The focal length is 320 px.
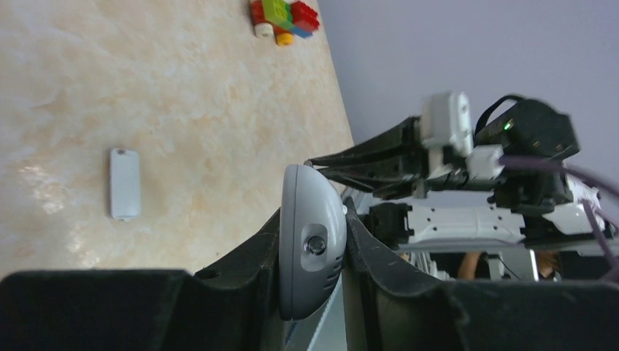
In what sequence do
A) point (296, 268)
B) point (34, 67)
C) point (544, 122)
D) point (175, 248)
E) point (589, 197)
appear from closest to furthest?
1. point (296, 268)
2. point (34, 67)
3. point (544, 122)
4. point (175, 248)
5. point (589, 197)

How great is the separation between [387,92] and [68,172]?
73.5 centimetres

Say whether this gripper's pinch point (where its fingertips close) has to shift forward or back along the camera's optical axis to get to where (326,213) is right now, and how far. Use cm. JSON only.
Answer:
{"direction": "back", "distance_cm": 5.4}

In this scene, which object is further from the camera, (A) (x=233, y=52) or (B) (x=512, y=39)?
(B) (x=512, y=39)

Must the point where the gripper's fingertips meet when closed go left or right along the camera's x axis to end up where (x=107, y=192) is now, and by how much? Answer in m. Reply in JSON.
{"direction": "left", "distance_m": 0.173}

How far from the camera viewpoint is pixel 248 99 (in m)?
0.45

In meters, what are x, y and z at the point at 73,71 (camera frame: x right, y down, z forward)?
(-0.193, -0.083, 0.249)

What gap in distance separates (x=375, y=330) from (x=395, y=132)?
260 mm

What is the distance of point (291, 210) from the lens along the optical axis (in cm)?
9.3

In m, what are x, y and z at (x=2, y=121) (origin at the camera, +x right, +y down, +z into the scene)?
(-0.207, -0.036, 0.207)

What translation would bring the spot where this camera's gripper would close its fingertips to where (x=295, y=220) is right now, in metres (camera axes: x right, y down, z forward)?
(-0.006, -0.006, -0.056)

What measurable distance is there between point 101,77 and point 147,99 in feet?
0.14

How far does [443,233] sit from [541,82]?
437mm

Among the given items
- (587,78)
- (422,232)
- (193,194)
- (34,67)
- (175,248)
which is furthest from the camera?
(587,78)

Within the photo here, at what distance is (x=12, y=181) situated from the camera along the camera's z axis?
8.19 inches

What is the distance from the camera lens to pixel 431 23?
73.0 cm

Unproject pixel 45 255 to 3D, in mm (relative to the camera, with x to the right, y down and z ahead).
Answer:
(-189, 56, 219)

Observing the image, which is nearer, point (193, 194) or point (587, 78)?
point (193, 194)

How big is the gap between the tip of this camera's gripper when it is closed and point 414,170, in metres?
0.17

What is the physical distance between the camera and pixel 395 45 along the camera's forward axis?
0.78 meters

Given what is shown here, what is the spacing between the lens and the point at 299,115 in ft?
1.93

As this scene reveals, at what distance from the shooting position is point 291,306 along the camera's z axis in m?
0.10

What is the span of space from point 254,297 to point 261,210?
39.5cm

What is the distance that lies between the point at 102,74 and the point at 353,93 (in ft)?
2.22

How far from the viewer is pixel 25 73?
22.1 cm

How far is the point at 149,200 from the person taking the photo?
0.967 ft

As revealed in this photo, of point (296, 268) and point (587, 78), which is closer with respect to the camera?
point (296, 268)
